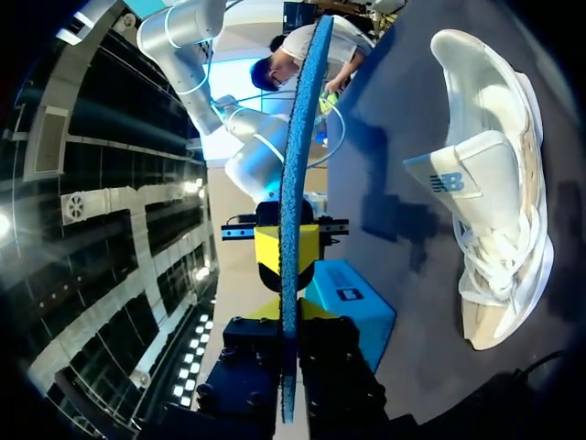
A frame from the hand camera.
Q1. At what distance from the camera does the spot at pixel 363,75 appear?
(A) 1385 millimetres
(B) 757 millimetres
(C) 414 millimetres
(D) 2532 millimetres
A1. C

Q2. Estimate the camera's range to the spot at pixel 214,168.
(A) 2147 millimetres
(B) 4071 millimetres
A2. A

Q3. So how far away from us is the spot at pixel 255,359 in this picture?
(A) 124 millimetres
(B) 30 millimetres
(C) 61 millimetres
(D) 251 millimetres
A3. C

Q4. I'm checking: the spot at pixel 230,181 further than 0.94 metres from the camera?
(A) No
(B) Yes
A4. B

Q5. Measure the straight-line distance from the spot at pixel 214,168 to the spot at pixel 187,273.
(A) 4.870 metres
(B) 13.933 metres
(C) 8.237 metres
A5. A

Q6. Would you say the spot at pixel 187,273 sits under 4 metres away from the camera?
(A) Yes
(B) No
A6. B

